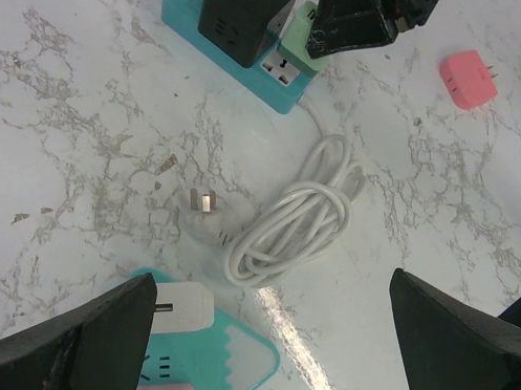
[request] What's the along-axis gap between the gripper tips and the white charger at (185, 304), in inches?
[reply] approximately 2.0 in
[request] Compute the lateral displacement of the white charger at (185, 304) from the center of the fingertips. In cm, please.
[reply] left by 5.7 cm
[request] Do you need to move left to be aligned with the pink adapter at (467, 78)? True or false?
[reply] false
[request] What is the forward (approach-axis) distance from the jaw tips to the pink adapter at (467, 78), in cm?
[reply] approximately 36.3 cm
